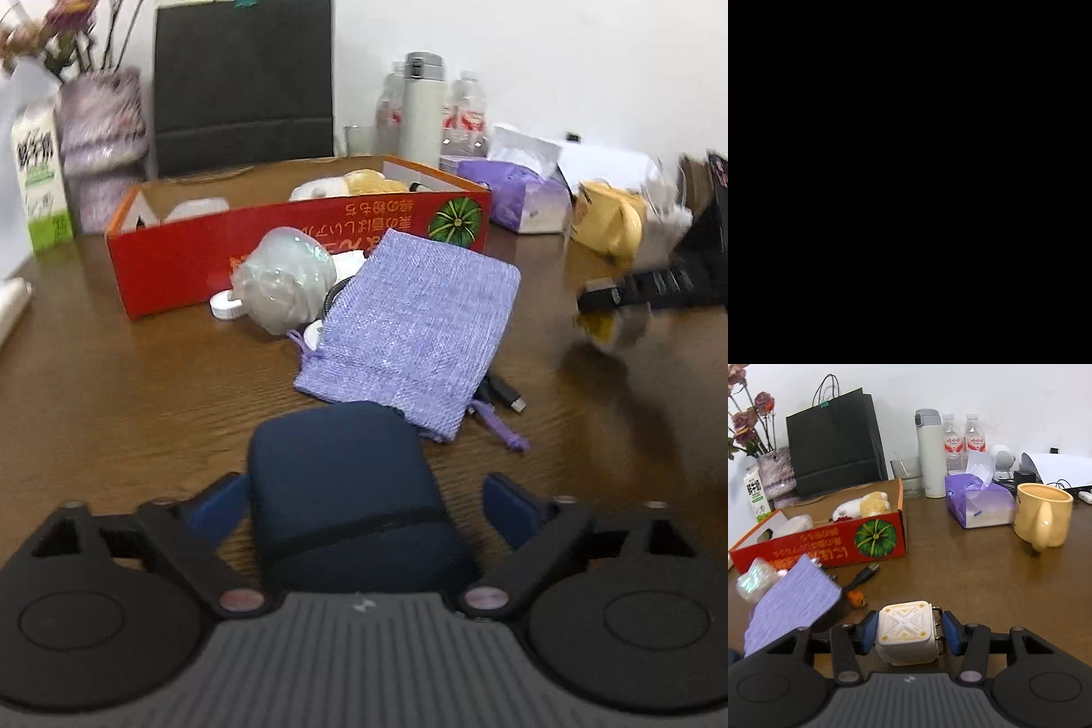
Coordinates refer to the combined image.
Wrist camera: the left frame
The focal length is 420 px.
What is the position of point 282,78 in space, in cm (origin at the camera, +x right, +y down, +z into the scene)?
(-11.1, -39.1, 46.9)

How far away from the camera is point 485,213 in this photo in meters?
0.36

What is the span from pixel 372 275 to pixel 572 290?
20.7 cm

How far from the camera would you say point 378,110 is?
0.63 meters

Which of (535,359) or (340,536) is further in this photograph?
(535,359)

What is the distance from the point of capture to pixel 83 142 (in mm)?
409

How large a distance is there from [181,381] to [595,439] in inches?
9.28

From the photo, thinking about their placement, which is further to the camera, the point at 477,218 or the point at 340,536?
the point at 477,218

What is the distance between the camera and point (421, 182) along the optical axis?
0.45 metres

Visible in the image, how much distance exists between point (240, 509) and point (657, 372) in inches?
11.18

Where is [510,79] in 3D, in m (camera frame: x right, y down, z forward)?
(0.285, -0.562, 0.647)

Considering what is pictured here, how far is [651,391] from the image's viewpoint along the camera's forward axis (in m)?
0.23

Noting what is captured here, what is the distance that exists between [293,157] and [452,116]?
303 mm

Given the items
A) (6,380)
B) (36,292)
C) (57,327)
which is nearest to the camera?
(6,380)

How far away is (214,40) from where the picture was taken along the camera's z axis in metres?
0.41

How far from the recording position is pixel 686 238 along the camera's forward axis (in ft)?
1.52

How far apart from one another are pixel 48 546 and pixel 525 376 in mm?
244

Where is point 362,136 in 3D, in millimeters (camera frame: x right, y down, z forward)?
(-2, -376, 620)

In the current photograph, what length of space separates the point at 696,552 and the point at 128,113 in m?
0.66

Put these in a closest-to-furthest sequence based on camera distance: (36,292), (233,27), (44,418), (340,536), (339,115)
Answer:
(340,536) < (44,418) < (36,292) < (233,27) < (339,115)

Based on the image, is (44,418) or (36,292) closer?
(44,418)

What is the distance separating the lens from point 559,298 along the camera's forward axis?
330mm

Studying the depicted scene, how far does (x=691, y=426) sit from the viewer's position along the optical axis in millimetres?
202
